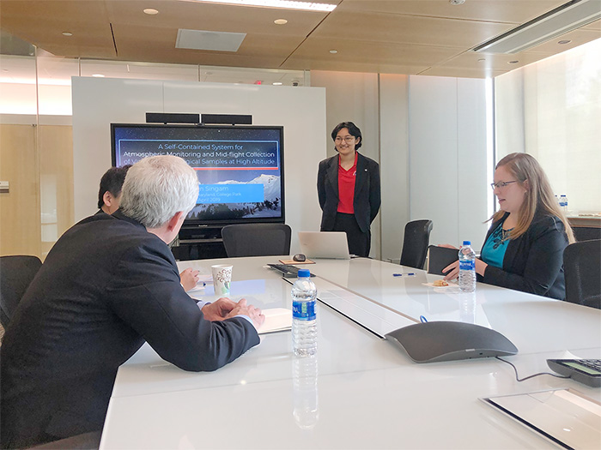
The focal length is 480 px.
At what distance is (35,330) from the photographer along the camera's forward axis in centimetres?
114

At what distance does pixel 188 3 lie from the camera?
3.98 m

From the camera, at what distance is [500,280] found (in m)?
2.07

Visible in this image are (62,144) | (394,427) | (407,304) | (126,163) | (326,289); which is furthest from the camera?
(62,144)

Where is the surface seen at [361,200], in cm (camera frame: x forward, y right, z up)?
(437, 55, 23)

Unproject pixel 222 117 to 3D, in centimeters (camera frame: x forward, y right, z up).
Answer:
(536, -86, 119)

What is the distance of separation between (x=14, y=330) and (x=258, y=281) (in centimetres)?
118

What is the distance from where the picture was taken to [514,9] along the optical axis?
4.33 meters

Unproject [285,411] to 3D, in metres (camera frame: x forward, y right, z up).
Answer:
(0.84, -0.03, -0.32)

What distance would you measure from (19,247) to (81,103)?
177 centimetres

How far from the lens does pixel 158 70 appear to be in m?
5.75

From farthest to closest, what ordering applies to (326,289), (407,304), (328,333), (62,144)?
1. (62,144)
2. (326,289)
3. (407,304)
4. (328,333)

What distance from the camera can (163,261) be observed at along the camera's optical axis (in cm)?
117

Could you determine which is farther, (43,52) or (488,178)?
(488,178)

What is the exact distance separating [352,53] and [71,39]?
293 centimetres

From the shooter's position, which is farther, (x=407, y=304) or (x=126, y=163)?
(x=126, y=163)

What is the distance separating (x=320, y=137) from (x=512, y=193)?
12.3 feet

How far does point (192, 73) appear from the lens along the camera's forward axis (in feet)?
19.0

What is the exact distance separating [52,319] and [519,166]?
6.65 feet

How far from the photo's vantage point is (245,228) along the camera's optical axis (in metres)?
3.63

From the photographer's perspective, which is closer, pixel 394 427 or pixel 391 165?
pixel 394 427

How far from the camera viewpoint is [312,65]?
5.93m

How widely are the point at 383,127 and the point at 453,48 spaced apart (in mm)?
1607
